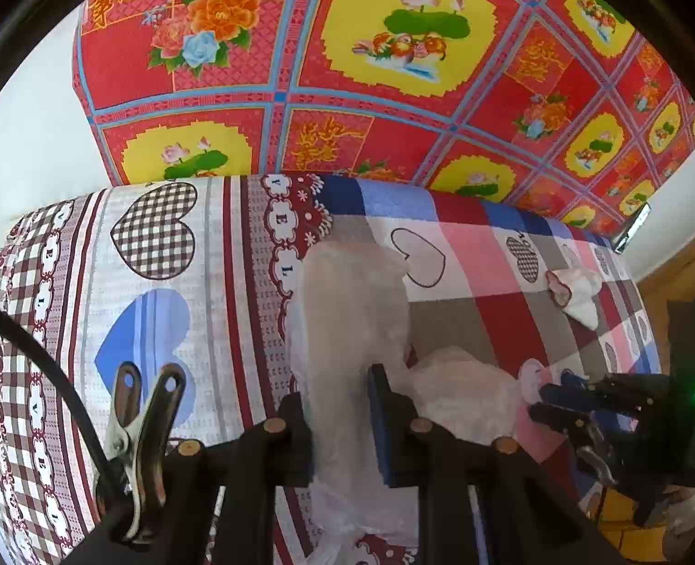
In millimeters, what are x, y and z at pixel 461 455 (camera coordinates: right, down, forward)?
(31, 46, 60)

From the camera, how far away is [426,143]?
9.07 inches

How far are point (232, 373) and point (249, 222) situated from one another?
10.7 centimetres

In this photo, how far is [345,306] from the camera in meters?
0.12

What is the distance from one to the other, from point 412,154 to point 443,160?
0.04m

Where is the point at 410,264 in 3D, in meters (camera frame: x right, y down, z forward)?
(0.050, -0.014, 0.218)

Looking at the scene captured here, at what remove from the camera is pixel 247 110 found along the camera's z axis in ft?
0.55

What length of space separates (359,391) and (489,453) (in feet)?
0.18

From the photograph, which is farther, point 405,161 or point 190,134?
point 405,161

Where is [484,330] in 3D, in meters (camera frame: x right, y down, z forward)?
(0.114, 0.039, 0.210)

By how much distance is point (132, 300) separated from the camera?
14.5cm

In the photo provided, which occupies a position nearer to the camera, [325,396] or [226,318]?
[325,396]

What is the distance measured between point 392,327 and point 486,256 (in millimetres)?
179

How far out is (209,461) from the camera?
0.06m

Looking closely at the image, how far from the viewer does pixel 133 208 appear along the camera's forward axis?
0.17m

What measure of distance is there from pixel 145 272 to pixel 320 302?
0.13 metres

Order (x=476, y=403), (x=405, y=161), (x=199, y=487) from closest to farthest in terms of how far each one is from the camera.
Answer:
1. (x=199, y=487)
2. (x=476, y=403)
3. (x=405, y=161)

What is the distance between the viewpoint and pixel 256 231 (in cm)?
19.2

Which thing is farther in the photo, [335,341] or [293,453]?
[335,341]

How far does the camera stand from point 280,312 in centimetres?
17.1

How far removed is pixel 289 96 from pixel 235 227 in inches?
4.08

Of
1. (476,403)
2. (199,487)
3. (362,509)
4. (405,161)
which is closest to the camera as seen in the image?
(199,487)

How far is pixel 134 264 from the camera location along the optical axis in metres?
0.15
